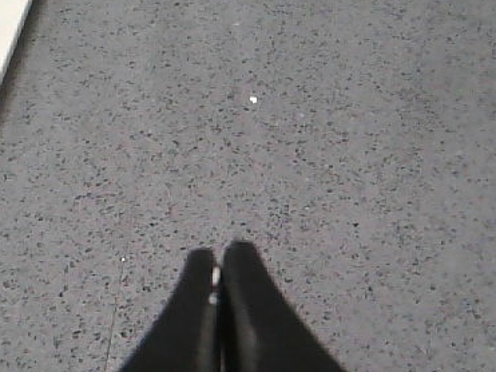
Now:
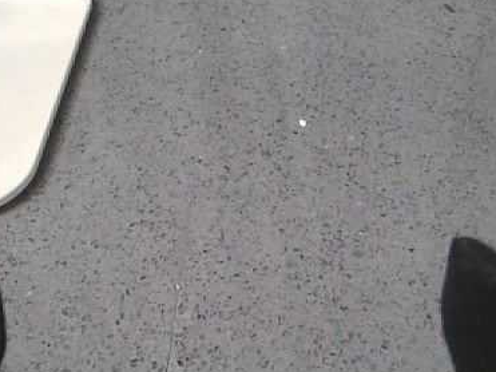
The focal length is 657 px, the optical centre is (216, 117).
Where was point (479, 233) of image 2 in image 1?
[421, 209]
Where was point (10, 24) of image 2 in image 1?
out of view
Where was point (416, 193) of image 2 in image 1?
[362, 170]
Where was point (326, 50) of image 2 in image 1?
[279, 27]
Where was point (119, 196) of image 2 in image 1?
[65, 168]
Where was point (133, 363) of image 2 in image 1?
[75, 334]
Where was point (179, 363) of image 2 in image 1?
[123, 334]
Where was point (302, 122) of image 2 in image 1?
[253, 99]
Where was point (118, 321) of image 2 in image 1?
[61, 294]
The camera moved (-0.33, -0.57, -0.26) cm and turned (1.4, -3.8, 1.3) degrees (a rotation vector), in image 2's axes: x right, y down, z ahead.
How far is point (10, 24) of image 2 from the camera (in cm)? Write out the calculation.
Same point in image 1: out of view, so can't triangulate
Depth by eye ≈ 50.1 cm
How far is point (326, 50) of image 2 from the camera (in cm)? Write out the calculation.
Same point in image 1: (279, 27)
Lens distortion: small
Corrected for the turn = (279, 27) rotated by (-1.4, 3.8, -1.3) degrees = (321, 41)
Shift in y = 41 − 50 = -9 px, too small to triangulate
Depth by eye ≈ 45.4 cm
